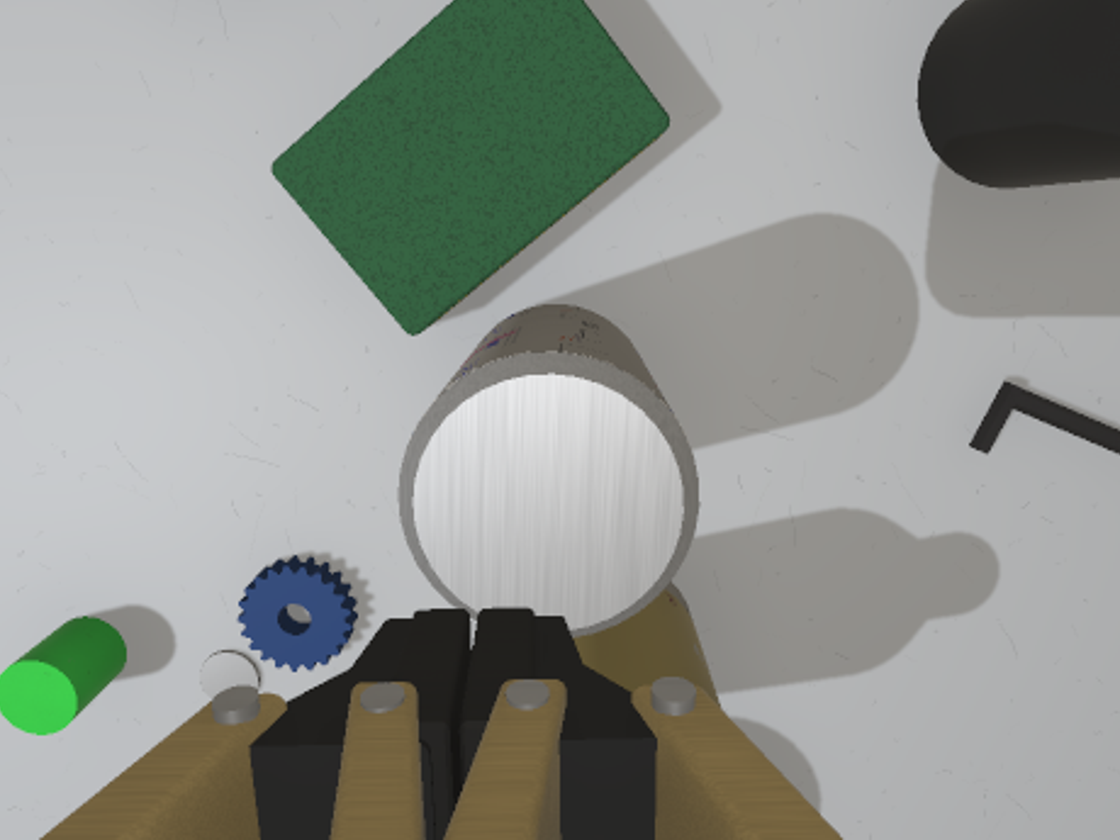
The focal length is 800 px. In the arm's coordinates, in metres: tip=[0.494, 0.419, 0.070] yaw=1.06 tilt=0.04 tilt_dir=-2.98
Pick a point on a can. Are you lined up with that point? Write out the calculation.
Can: at (551, 476)
Spot straight below the gripper: (511, 514)
Gap right in the picture: about 0.009 m
Gap up in the picture: about 0.009 m
Picture right, in the arm's axes = (cos(yaw), sin(yaw)) = (cos(1.06), sin(1.06)) = (0.489, 0.872)
Picture up, in the arm's axes = (-sin(yaw), cos(yaw)) = (-0.872, 0.489)
Move = gap right * picture right + gap up * picture up = 0.009 * (0.489, 0.872) + 0.009 * (-0.872, 0.489) = (-0.003, 0.012) m
Target = tip + move = (0.494, 0.419) + (-0.003, 0.012) = (0.491, 0.431) m
Distance to move = sqrt((-0.003)^2 + 0.012^2) = 0.012 m
Lined up (within 0.02 m)? 0.012 < 0.02, so yes
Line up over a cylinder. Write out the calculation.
Cylinder: at (59, 675)
Spot straight below the gripper: (511, 514)
Gap right in the picture: about -0.166 m
Gap up in the picture: about -0.090 m
Picture right, in the arm's axes = (cos(yaw), sin(yaw)) = (cos(1.06), sin(1.06)) = (0.489, 0.872)
Picture up, in the arm's axes = (-sin(yaw), cos(yaw)) = (-0.872, 0.489)
Move = gap right * picture right + gap up * picture up = -0.166 * (0.489, 0.872) + (-0.090) * (-0.872, 0.489) = (-0.003, -0.189) m
Target = tip + move = (0.494, 0.419) + (-0.003, -0.189) = (0.491, 0.230) m
Distance to move = sqrt((-0.003)^2 + (-0.189)^2) = 0.189 m
Lined up already (within 0.02 m)? 0.189 >= 0.02, so no
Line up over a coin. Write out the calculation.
Coin: at (227, 673)
Spot straight below the gripper: (511, 514)
Gap right in the picture: about -0.122 m
Gap up in the picture: about -0.107 m
Picture right, in the arm's axes = (cos(yaw), sin(yaw)) = (cos(1.06), sin(1.06)) = (0.489, 0.872)
Picture up, in the arm's axes = (-sin(yaw), cos(yaw)) = (-0.872, 0.489)
Move = gap right * picture right + gap up * picture up = -0.122 * (0.489, 0.872) + (-0.107) * (-0.872, 0.489) = (0.034, -0.159) m
Target = tip + move = (0.494, 0.419) + (0.034, -0.159) = (0.528, 0.260) m
Distance to move = sqrt(0.034^2 + (-0.159)^2) = 0.163 m
Lined up already (within 0.02 m)? 0.163 >= 0.02, so no
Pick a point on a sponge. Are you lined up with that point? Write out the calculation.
Sponge: at (471, 140)
Spot straight below the gripper: (511, 514)
Gap right in the picture: about -0.017 m
Gap up in the picture: about 0.087 m
Picture right, in the arm's axes = (cos(yaw), sin(yaw)) = (cos(1.06), sin(1.06)) = (0.489, 0.872)
Picture up, in the arm's axes = (-sin(yaw), cos(yaw)) = (-0.872, 0.489)
Move = gap right * picture right + gap up * picture up = -0.017 * (0.489, 0.872) + 0.087 * (-0.872, 0.489) = (-0.084, 0.028) m
Target = tip + move = (0.494, 0.419) + (-0.084, 0.028) = (0.410, 0.447) m
Distance to move = sqrt((-0.084)^2 + 0.028^2) = 0.089 m
Lined up (within 0.02 m)? 0.089 >= 0.02, so no
